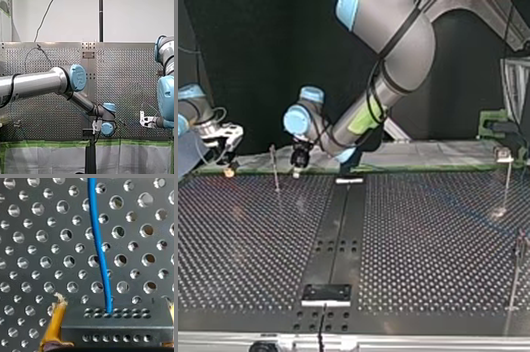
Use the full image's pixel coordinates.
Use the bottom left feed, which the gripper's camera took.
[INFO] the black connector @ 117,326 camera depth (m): 0.114
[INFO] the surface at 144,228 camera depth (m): 0.207
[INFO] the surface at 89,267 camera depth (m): 0.227
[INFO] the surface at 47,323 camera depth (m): 0.252
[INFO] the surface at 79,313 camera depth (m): 0.125
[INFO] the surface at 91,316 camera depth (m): 0.122
